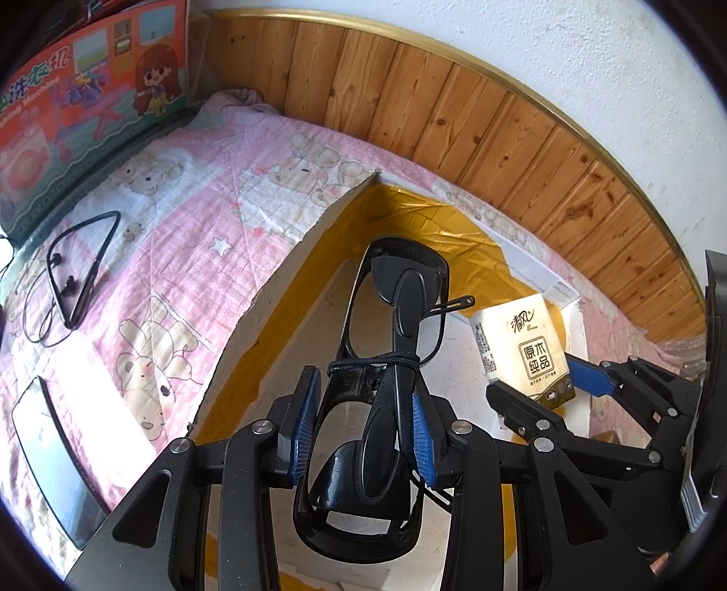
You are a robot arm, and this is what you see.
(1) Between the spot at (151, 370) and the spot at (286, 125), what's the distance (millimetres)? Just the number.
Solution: 421
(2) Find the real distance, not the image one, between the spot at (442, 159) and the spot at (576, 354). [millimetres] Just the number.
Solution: 384
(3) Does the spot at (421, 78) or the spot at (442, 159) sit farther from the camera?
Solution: spot at (442, 159)
